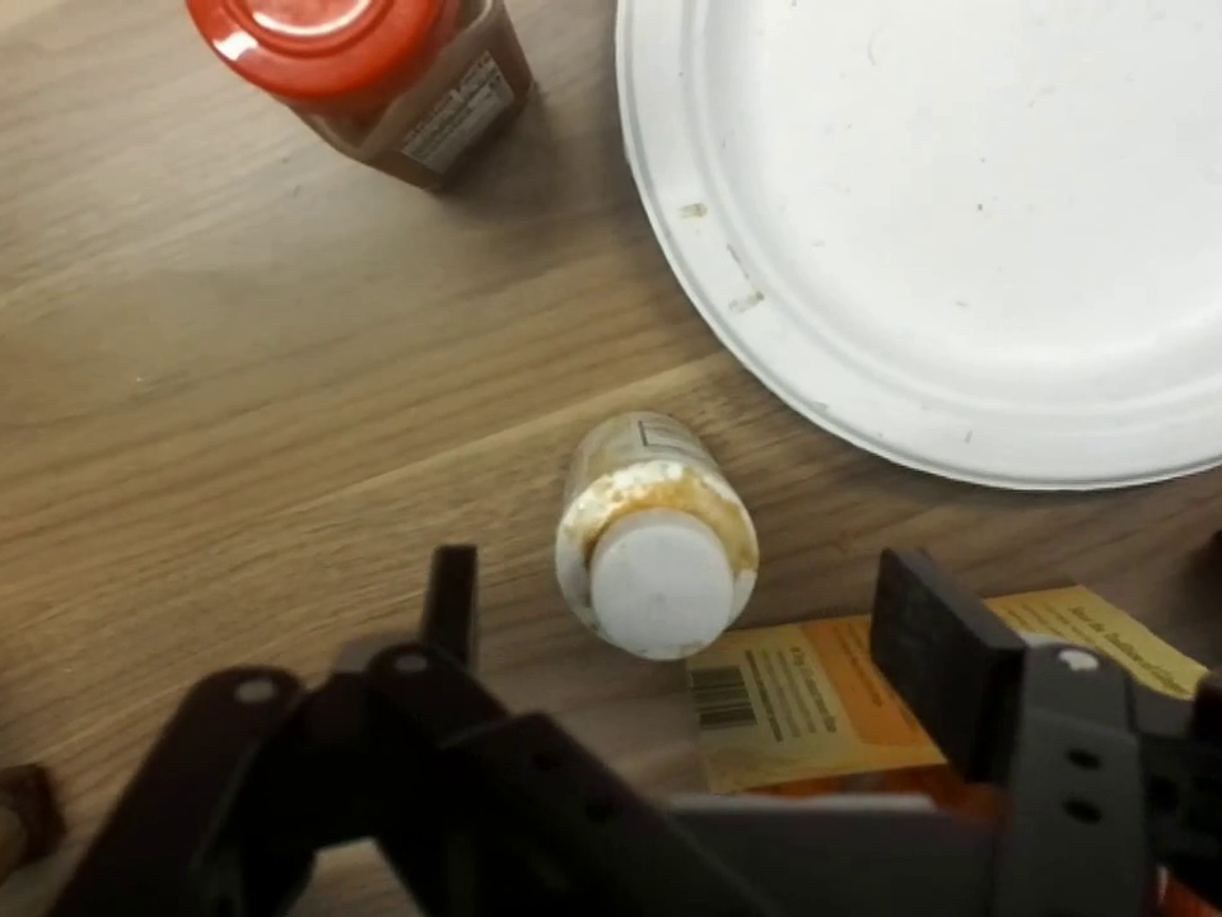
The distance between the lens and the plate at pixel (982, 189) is twenty-four centimetres.
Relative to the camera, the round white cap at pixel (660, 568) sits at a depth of seventeen centimetres.
